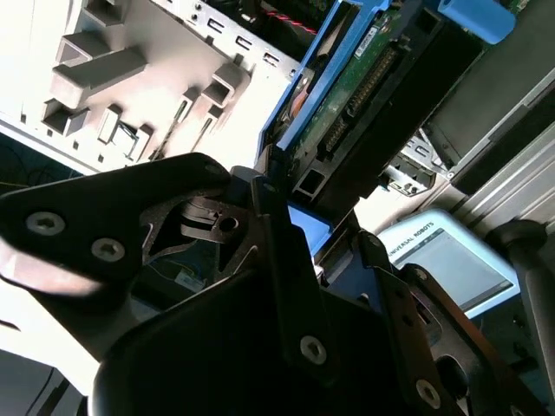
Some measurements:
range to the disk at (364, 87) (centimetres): 11.3
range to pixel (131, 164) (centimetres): 49.8
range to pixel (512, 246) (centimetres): 48.8
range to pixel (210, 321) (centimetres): 7.0
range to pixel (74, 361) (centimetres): 6.5
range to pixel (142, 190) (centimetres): 8.8
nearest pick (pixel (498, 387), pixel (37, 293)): pixel (37, 293)
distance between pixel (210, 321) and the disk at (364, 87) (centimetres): 8.8
